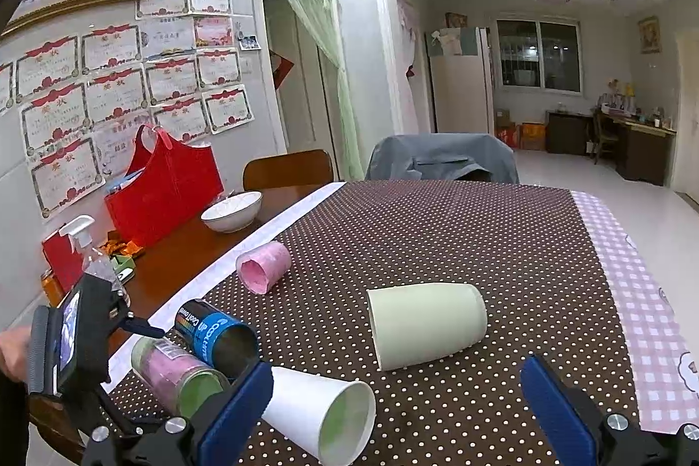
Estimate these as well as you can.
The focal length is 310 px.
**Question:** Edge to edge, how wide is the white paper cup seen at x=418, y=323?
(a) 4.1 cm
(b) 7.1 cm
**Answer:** (b) 7.1 cm

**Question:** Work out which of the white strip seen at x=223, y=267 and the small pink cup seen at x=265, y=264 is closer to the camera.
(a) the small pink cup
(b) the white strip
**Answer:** (a) the small pink cup

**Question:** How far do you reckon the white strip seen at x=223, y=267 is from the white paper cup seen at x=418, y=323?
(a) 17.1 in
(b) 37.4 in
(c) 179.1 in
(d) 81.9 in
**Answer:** (a) 17.1 in

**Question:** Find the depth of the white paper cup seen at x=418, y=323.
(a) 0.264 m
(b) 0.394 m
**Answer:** (a) 0.264 m

